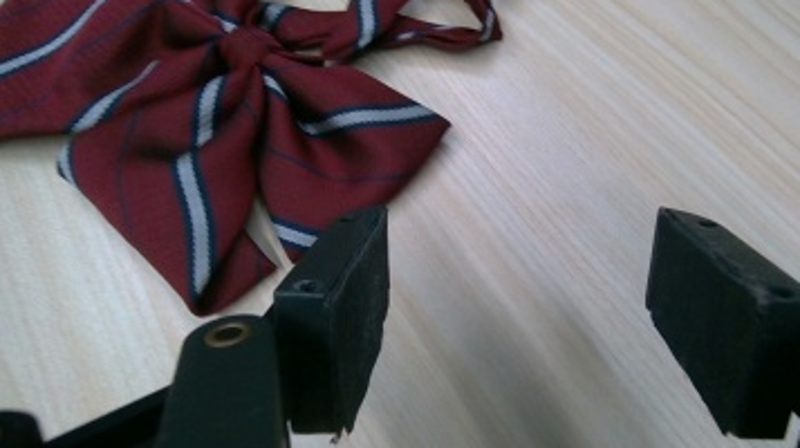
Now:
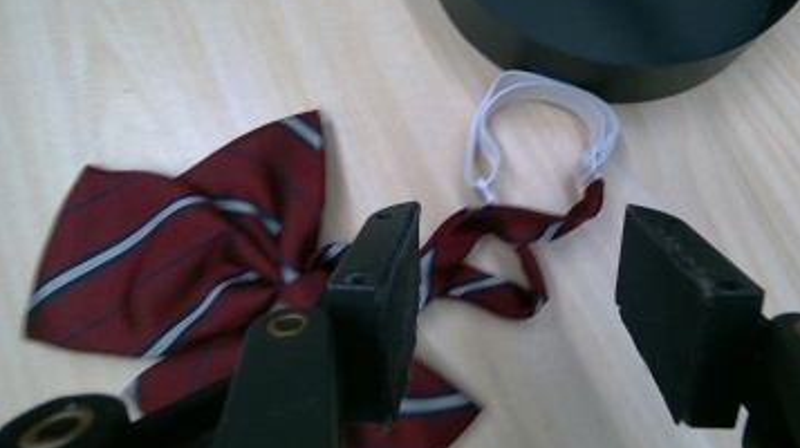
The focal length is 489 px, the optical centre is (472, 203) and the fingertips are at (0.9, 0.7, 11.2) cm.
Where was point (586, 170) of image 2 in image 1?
out of view
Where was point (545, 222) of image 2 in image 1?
out of view
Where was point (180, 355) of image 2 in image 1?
[111, 121]
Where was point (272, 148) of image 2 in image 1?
out of view
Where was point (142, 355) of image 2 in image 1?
[74, 128]
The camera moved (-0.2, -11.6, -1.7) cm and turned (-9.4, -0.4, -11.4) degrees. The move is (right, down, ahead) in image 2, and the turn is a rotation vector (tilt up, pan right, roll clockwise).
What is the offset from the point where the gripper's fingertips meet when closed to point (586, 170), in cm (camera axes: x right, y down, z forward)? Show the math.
Match in image 1: out of view, so can't triangulate
Depth ≈ 18.3 cm
Right of the camera = (x - centre x) × depth / focal length = (586 - 472) × 18.3 / 489 = 4.3 cm
Down from the camera = (y - centre y) × depth / focal length = (170 - 203) × 18.3 / 489 = -1.2 cm
From the fingertips = (right, down, depth) - fingertips = (4.3, -1.2, 18.3) - (0.9, 0.7, 11.2) = (3.4, -1.9, 7.1) cm
If I closed now, would that point be between the fingertips? no
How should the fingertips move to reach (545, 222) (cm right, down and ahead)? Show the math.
Match in image 1: out of view, so can't triangulate
Depth ≈ 16.5 cm
Right of the camera = (x - centre x) × depth / focal length = (545 - 472) × 16.5 / 489 = 2.5 cm
Down from the camera = (y - centre y) × depth / focal length = (222 - 203) × 16.5 / 489 = 0.6 cm
From the fingertips = (right, down, depth) - fingertips = (2.5, 0.6, 16.5) - (0.9, 0.7, 11.2) = (1.6, -0.1, 5.3) cm
If I closed now, would that point be between the fingertips? no
